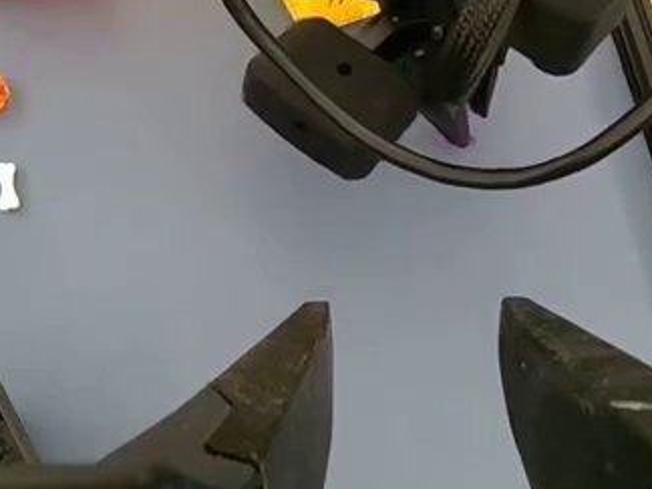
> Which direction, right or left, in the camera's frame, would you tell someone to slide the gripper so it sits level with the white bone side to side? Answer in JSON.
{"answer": "left"}
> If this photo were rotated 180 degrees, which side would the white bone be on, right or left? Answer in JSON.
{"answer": "right"}
